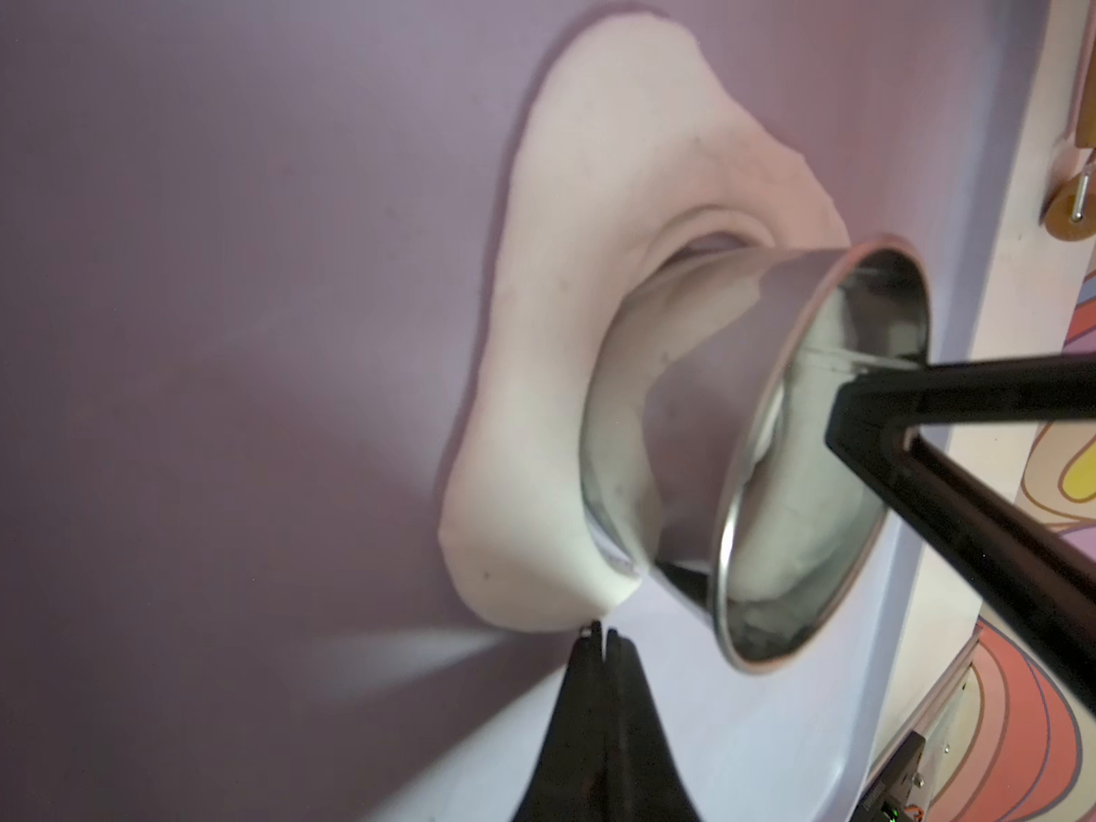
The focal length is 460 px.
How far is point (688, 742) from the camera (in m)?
0.147
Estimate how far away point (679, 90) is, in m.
0.076
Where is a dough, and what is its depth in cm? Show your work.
Pixel: (536, 399)
Endpoints: (446, 563), (733, 100)
Span in pixels = √((733 - 446)² + (563 - 100)²) = 545 px
Real span ≈ 9.2 cm
Depth = focal length × real span / span in pixels = 460 × 9.2 / 545 = 7.8 cm
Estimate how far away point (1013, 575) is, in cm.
8.2
